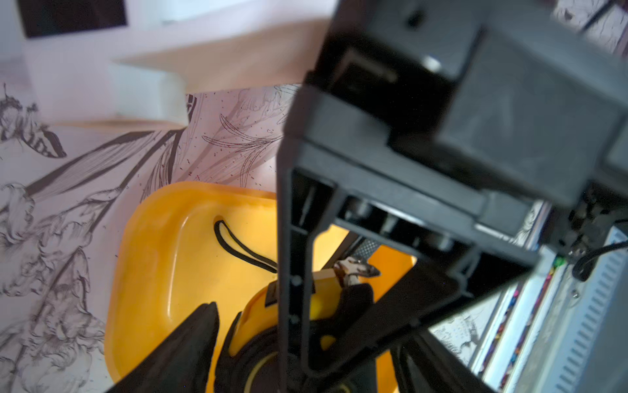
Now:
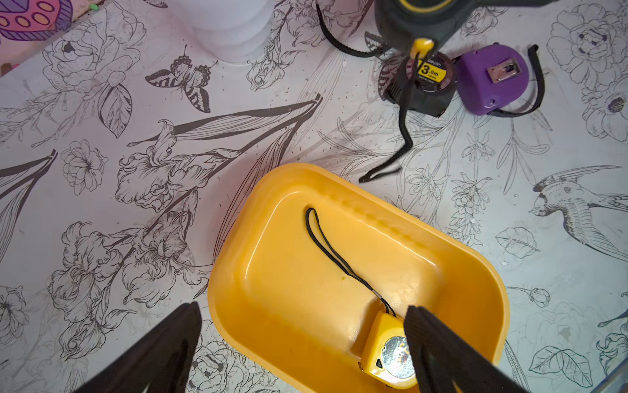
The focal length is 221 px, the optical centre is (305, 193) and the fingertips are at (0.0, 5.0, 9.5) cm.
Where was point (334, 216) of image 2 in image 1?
[246, 219]
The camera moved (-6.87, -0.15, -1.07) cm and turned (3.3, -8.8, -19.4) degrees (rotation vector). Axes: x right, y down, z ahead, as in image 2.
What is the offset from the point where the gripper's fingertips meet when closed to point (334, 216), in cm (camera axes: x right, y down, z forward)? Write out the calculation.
Match in image 1: (246, 219)
Lens distortion: small
Corrected for the turn = (246, 219) rotated by (-3.3, 8.8, 19.4) degrees = (273, 216)
Shift in x = 273 - 334 = -61 px
Pixels from centre = 273 - 305 = -32 px
Depth = (focal length * move right - pixels from centre * move ahead) / shift = (221 * (-6.87) - (-32) * (-1.07)) / (-61) = (-1518.27 - 34.24) / (-61) = -1552.51 / (-61) = 25.5 cm
Right of the camera = (x - centre x) * depth / focal length = (334 - 305) * 25.5 / 221 = 3.3 cm
Down from the camera = (y - centre y) * depth / focal length = (216 - 193) * 25.5 / 221 = 2.7 cm
Offset = (right, down, depth) - fingertips = (3.3, 2.7, 25.5) - (0.0, 5.0, 9.5) = (3.3, -2.3, 16.0) cm
Between the fingers? no
